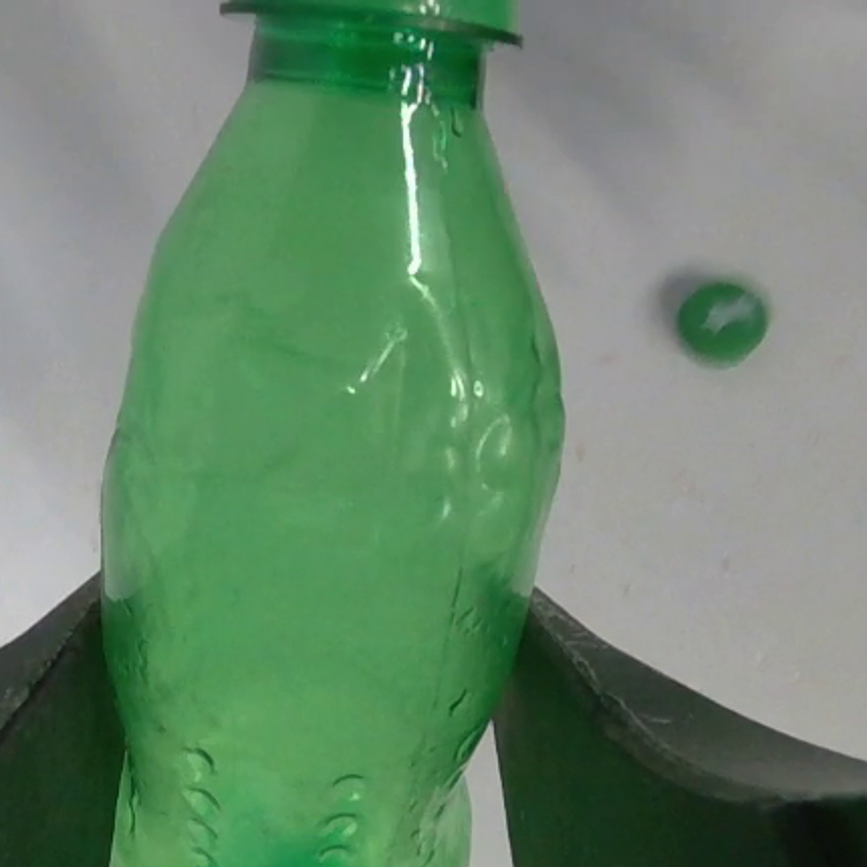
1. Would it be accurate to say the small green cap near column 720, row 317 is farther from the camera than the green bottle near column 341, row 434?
yes
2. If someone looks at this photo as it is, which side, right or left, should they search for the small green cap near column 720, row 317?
right
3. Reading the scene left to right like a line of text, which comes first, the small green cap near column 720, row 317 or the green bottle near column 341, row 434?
the green bottle
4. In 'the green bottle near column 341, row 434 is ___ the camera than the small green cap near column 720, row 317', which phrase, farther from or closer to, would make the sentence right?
closer to
